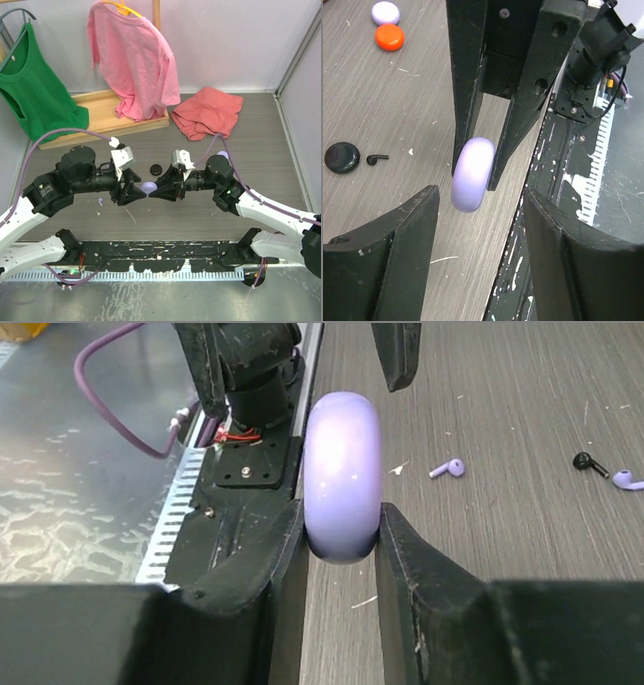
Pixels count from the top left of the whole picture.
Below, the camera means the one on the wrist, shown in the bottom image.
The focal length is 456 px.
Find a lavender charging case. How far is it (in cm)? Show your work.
Position in the image: (343, 475)
Edge pixels: (342, 392), (342, 563)
Apparent size = 563 - 392 = 171 px
True size ≈ 4.6 cm
Distance from the camera = focal length · true size / apparent size = 456 · 4.6 / 171 = 12.3 cm
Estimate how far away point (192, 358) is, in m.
0.114
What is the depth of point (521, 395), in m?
0.491
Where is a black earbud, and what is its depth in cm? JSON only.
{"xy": [589, 461], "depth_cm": 41.6}
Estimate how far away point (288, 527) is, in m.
0.119
